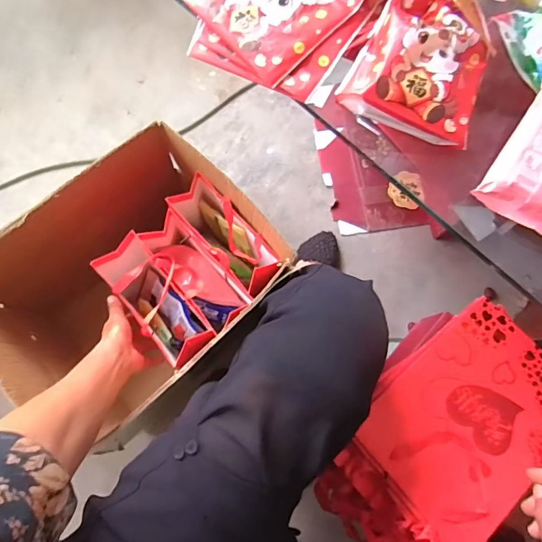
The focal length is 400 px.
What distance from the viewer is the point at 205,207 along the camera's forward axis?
677mm

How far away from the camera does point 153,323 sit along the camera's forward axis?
69.5cm

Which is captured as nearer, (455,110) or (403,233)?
(455,110)

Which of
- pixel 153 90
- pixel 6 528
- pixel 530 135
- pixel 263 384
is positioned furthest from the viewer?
pixel 153 90

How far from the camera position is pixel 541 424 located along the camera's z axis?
0.519 m

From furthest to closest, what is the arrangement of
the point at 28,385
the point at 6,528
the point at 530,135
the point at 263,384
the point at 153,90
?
the point at 153,90, the point at 28,385, the point at 530,135, the point at 263,384, the point at 6,528

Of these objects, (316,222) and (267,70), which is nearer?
(267,70)

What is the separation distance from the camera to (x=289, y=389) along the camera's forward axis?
1.085ft

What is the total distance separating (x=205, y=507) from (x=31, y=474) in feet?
0.454

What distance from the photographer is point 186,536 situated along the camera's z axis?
1.094ft

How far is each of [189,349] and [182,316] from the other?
124 millimetres

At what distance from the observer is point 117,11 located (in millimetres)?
974

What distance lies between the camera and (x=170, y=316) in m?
0.689

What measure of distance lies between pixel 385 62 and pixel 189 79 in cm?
71.3

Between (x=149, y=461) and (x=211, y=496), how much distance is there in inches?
2.70

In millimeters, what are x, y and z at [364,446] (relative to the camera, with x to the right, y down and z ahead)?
(116, 219, 513)

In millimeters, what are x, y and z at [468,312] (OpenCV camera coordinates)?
(270, 56, 559)

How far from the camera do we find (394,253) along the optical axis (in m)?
0.873

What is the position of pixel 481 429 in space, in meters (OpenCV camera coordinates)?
(0.261, 0.197, 0.514)

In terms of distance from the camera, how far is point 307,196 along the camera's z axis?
35.20 inches

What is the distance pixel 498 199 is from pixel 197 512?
0.378 metres

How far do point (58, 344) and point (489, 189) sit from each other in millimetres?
686

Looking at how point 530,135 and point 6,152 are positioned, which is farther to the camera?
point 6,152
